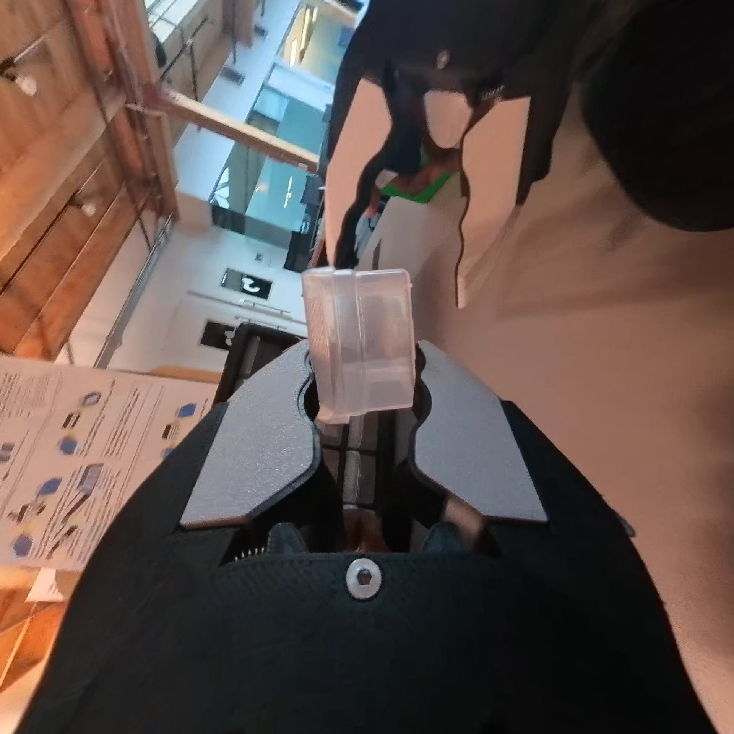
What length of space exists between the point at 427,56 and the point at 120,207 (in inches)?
233.35

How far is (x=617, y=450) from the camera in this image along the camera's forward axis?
0.15m

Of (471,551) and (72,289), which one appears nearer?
(471,551)

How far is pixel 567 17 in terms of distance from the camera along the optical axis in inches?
4.64

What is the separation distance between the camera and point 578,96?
0.757 ft

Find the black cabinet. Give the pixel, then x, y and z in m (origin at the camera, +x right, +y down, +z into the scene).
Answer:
(238, 357), at (-0.148, -0.011, 0.355)

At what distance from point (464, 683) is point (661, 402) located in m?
0.16

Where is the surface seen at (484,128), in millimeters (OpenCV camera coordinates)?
(53, -108, 139)

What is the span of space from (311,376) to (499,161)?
0.427 feet

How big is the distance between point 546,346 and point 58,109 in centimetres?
506.7

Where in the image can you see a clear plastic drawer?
(359,349)

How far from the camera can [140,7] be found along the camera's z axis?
10.014 ft

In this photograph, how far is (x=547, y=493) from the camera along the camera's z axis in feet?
0.22

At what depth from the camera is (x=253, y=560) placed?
5.2 centimetres

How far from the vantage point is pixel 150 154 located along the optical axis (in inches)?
169.09

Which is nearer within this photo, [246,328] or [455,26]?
[455,26]

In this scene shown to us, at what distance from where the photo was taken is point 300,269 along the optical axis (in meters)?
3.35

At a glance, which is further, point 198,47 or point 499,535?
point 198,47

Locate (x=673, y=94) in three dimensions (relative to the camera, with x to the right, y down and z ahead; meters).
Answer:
(0.148, -0.131, 0.148)
